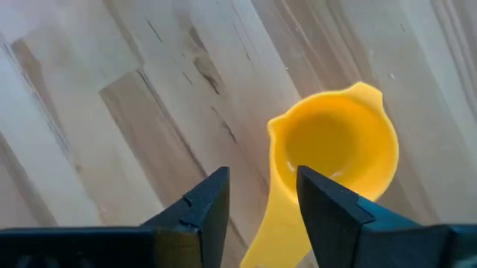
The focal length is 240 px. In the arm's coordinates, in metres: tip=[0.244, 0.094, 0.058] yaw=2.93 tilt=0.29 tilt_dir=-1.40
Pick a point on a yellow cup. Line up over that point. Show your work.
Yellow cup: pixel (333, 133)
Going straight down, the gripper lands at: (268, 162)
Error right in the image ≈ 0.045 m
Error up in the image ≈ 0.015 m
Image right, in the arm's axes = (cos(yaw), sin(yaw)) = (cos(2.93), sin(2.93)) = (-0.978, 0.210)
Image up, in the arm's axes = (-sin(yaw), cos(yaw)) = (-0.210, -0.978)
Move = error right × image right + error up × image up = 0.045 × (-0.978, 0.210) + 0.015 × (-0.210, -0.978) = (-0.047, -0.005) m
Target = tip + move = (0.244, 0.094) + (-0.047, -0.005) = (0.197, 0.089) m
Length of the move = √((-0.047)² + (-0.005)²) = 0.047 m
Lined up before the move (within 0.02 m)? 0.047 ≥ 0.02, so no
